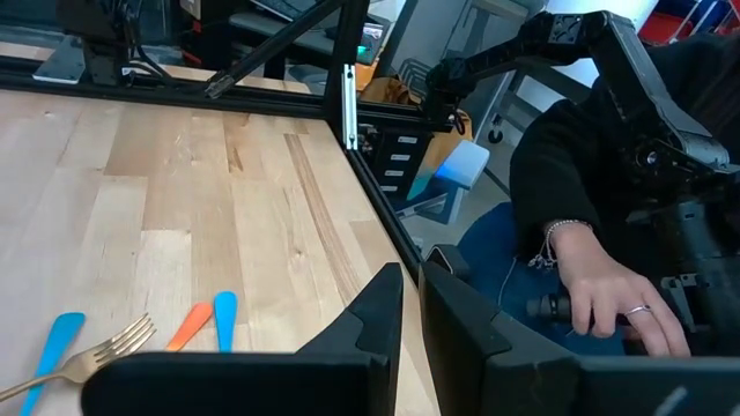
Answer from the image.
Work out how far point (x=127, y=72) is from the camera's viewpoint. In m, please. 0.584
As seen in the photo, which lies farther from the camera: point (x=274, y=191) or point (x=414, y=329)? point (x=274, y=191)
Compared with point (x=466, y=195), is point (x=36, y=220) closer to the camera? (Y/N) Y
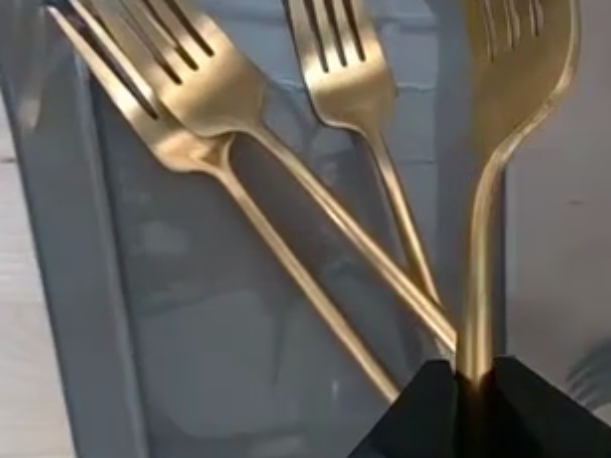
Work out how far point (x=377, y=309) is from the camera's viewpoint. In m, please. 0.209
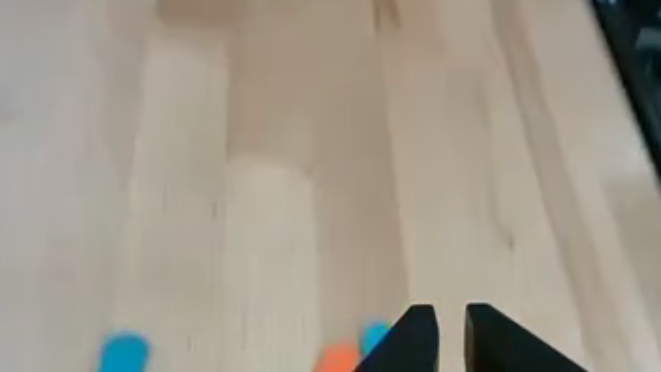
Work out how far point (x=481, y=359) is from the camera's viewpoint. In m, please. 0.086
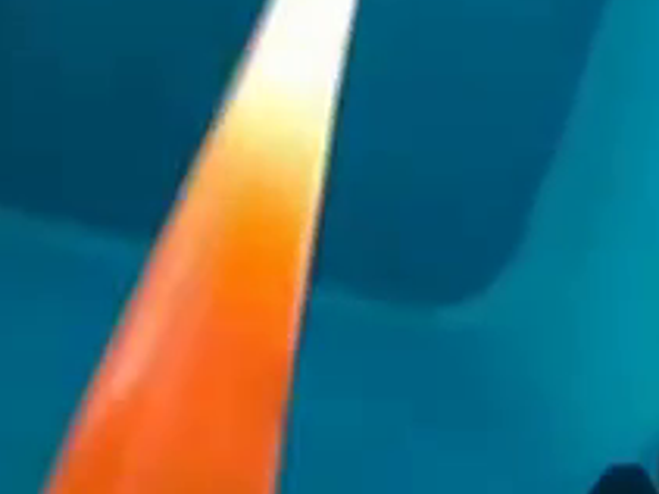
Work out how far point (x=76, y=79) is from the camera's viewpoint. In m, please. 0.146
